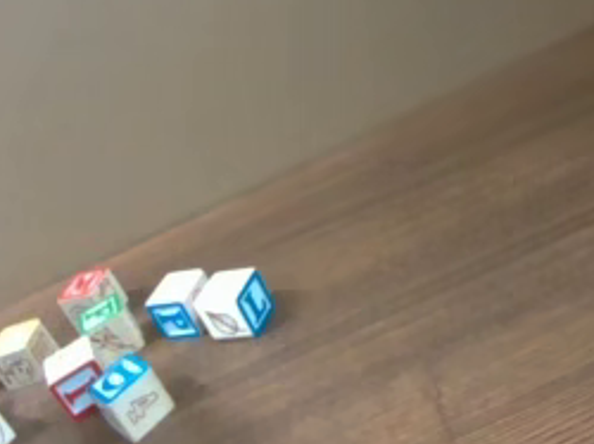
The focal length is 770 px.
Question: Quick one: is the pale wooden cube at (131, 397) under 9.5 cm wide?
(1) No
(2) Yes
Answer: 2

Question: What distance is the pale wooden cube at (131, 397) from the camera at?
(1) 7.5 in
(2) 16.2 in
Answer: 2

